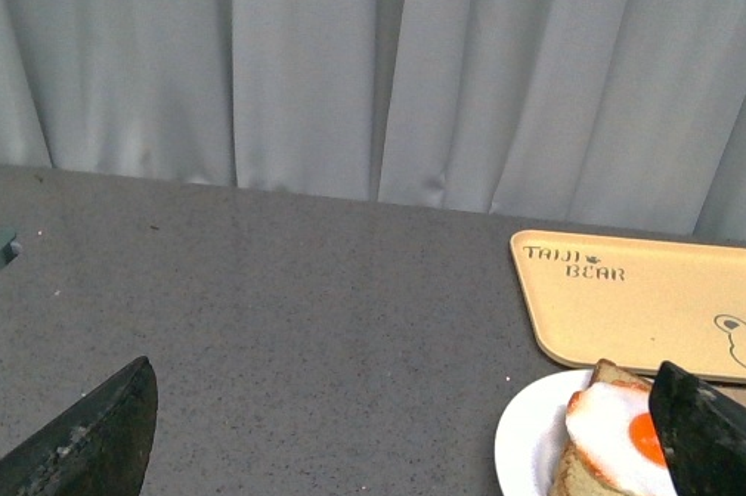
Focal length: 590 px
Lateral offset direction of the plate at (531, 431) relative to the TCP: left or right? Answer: right
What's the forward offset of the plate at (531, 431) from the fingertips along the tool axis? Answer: 22.7 centimetres
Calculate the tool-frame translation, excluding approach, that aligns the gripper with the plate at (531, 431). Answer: right: 12.3 centimetres, down: 24.2 centimetres
